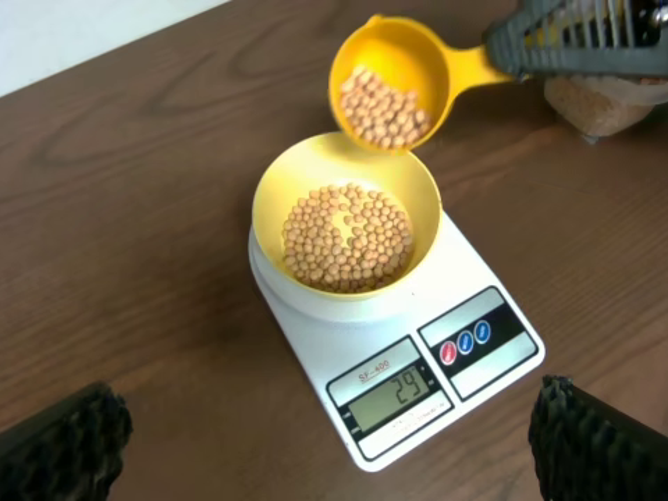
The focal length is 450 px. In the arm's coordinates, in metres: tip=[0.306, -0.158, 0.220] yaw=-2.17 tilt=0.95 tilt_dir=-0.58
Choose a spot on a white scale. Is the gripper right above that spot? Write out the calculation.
White scale: pixel (414, 352)
Where the gripper would land: (335, 467)
Offset right in the image ≈ 0.053 m
Offset up in the image ≈ 0.070 m
Image right, in the arm's axes = (cos(yaw), sin(yaw)) = (cos(-2.17), sin(-2.17)) = (-0.564, -0.826)
Image up, in the arm's axes = (-sin(yaw), cos(yaw)) = (0.826, -0.564)
Move = offset right * image right + offset up * image up = 0.053 * (-0.564, -0.826) + 0.070 * (0.826, -0.564) = (0.028, -0.083) m
Target = tip + move = (0.306, -0.158) + (0.028, -0.083) = (0.334, -0.241) m
Distance to move = sqrt(0.028^2 + (-0.083)^2) = 0.088 m
Lined up (within 0.02 m)? 0.088 >= 0.02, so no
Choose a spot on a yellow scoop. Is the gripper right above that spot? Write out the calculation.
Yellow scoop: pixel (394, 46)
Where the gripper would land: (335, 467)
Offset right in the image ≈ 0.030 m
Offset up in the image ≈ 0.181 m
Image right, in the arm's axes = (cos(yaw), sin(yaw)) = (cos(-2.17), sin(-2.17)) = (-0.564, -0.826)
Image up, in the arm's axes = (-sin(yaw), cos(yaw)) = (0.826, -0.564)
Move = offset right * image right + offset up * image up = 0.030 * (-0.564, -0.826) + 0.181 * (0.826, -0.564) = (0.133, -0.127) m
Target = tip + move = (0.306, -0.158) + (0.133, -0.127) = (0.439, -0.285) m
Distance to move = sqrt(0.133^2 + (-0.127)^2) = 0.184 m
Lined up (within 0.02 m)? 0.184 >= 0.02, so no
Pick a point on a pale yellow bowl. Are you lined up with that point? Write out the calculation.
Pale yellow bowl: pixel (323, 160)
Where the gripper would land: (335, 467)
Offset right in the image ≈ -0.008 m
Offset up in the image ≈ 0.193 m
Image right, in the arm's axes = (cos(yaw), sin(yaw)) = (cos(-2.17), sin(-2.17)) = (-0.564, -0.826)
Image up, in the arm's axes = (-sin(yaw), cos(yaw)) = (0.826, -0.564)
Move = offset right * image right + offset up * image up = -0.008 * (-0.564, -0.826) + 0.193 * (0.826, -0.564) = (0.164, -0.102) m
Target = tip + move = (0.306, -0.158) + (0.164, -0.102) = (0.470, -0.260) m
Distance to move = sqrt(0.164^2 + (-0.102)^2) = 0.193 m
Lined up (within 0.02 m)? 0.193 >= 0.02, so no
